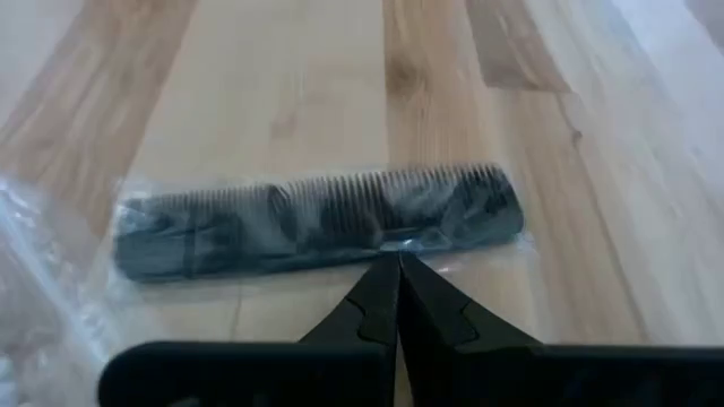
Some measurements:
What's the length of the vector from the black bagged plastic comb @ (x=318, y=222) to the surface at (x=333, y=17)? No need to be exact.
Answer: Approximately 11 cm.
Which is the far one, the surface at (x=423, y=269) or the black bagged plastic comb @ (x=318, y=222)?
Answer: The black bagged plastic comb @ (x=318, y=222).
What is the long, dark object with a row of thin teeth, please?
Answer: A comb in clear plastic wrapping
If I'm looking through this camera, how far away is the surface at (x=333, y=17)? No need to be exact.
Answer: Approximately 17 cm.
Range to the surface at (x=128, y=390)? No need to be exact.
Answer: Approximately 4 cm.
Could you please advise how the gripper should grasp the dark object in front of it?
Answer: Grip across its narrow width, near the middle
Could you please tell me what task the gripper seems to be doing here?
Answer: Picking up a wrapped item
